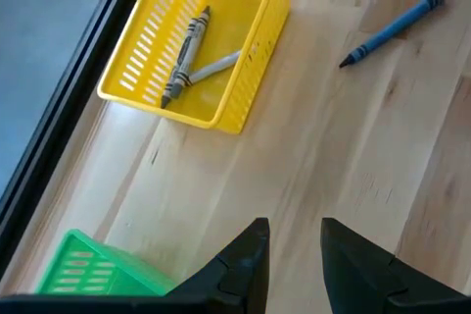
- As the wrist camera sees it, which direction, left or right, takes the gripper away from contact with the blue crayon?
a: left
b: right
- a: left
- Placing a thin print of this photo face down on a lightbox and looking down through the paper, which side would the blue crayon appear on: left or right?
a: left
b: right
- a: left
